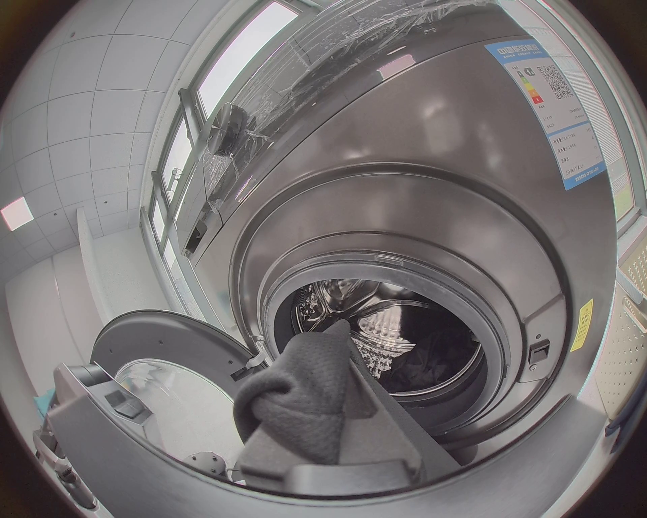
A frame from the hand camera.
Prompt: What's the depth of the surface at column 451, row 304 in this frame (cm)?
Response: 11.1cm

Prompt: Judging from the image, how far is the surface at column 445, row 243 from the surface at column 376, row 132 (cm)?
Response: 8.9cm

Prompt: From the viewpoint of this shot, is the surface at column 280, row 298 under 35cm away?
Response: yes

